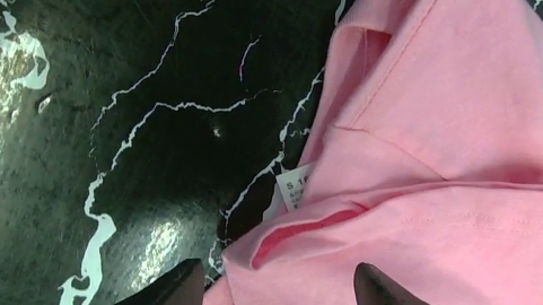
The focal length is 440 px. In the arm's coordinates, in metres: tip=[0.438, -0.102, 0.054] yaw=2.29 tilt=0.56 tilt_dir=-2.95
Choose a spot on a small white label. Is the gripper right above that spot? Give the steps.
Small white label: at (291, 181)
Going straight down, the gripper lands at: (264, 250)
Error right in the picture ≈ 0.016 m
Error up in the picture ≈ 0.020 m
Picture right, in the arm's axes = (cos(yaw), sin(yaw)) = (cos(2.29), sin(2.29)) = (-0.659, 0.752)
Picture up, in the arm's axes = (-sin(yaw), cos(yaw)) = (-0.752, -0.659)
Move = error right * picture right + error up * picture up = 0.016 * (-0.659, 0.752) + 0.020 * (-0.752, -0.659) = (-0.026, -0.001) m
New position = tip + move = (0.438, -0.102) + (-0.026, -0.001) = (0.412, -0.103) m
Length of the move = sqrt((-0.026)^2 + (-0.001)^2) = 0.026 m
Lined up (within 0.02 m)? 0.026 >= 0.02, so no
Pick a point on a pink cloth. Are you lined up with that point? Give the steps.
Pink cloth: at (475, 174)
Going straight down, the gripper lands at: (264, 250)
Error right in the picture ≈ 0.102 m
Error up in the picture ≈ 0.019 m
Picture right, in the arm's axes = (cos(yaw), sin(yaw)) = (cos(2.29), sin(2.29)) = (-0.659, 0.752)
Picture up, in the arm's axes = (-sin(yaw), cos(yaw)) = (-0.752, -0.659)
Move = error right * picture right + error up * picture up = 0.102 * (-0.659, 0.752) + 0.019 * (-0.752, -0.659) = (-0.082, 0.064) m
New position = tip + move = (0.438, -0.102) + (-0.082, 0.064) = (0.356, -0.038) m
Length of the move = sqrt((-0.082)^2 + 0.064^2) = 0.104 m
Lined up (within 0.02 m)? 0.104 >= 0.02, so no
